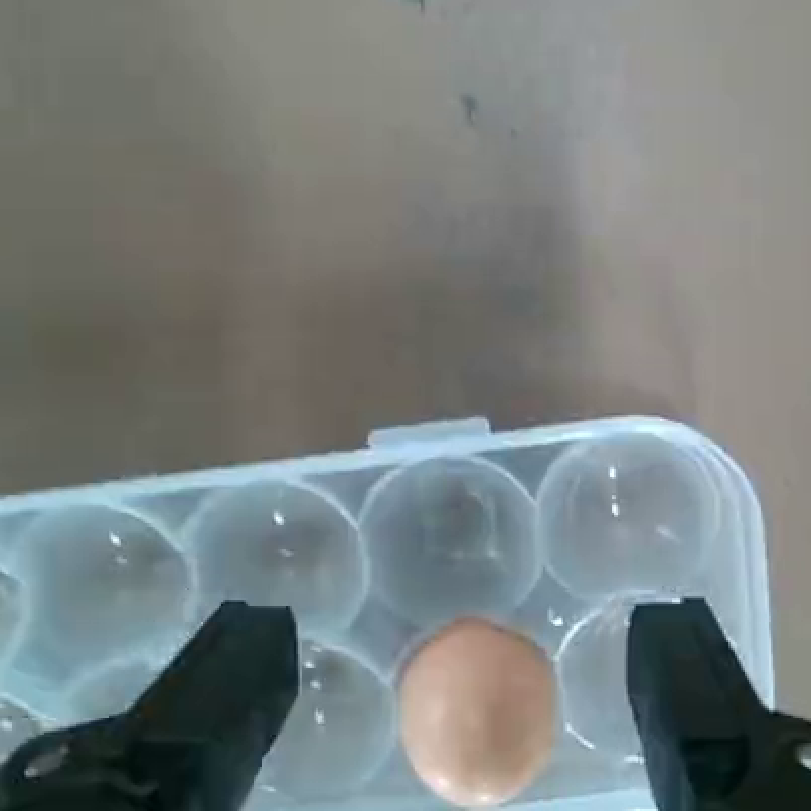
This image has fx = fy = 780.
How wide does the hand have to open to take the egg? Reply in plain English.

The width across the egg works out to 4.3 centimetres.

